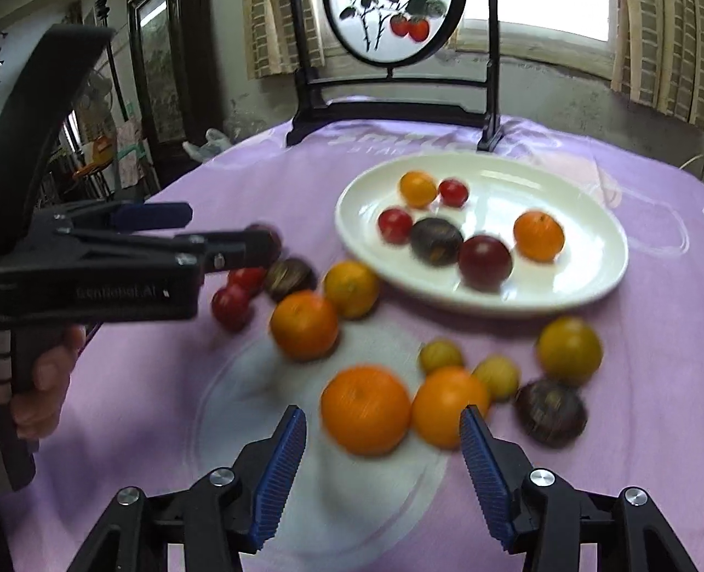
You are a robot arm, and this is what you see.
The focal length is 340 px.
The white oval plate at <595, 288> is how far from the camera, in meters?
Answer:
0.185 meters.
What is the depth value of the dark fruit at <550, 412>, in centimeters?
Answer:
13.8 centimeters.
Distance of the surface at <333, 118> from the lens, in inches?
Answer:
23.0 inches.
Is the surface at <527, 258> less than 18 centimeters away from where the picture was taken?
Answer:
No.
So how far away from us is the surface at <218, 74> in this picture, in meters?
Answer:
1.368 meters.
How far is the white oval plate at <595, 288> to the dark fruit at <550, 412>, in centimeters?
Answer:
10.3 centimeters.
